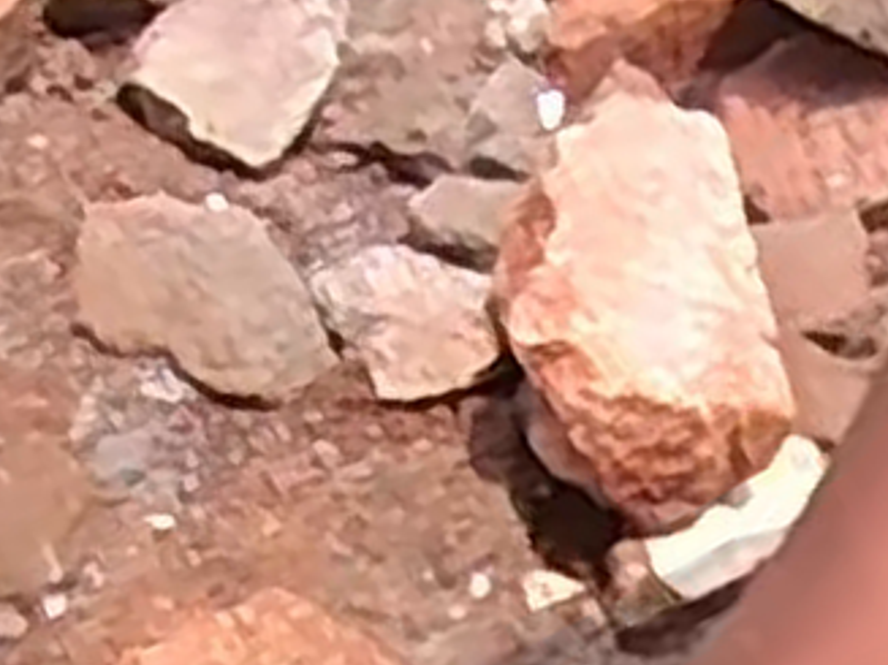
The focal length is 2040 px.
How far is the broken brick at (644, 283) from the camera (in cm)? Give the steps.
Opposite edges: (587, 107), (695, 520)
Real size ~ 13.1 cm
Apparent size = sqrt((695 - 587)**2 + (520 - 107)**2) = 427 px
Distance = focal length * real size / apparent size = 2040 * 13.1 / 427 = 62.6 cm
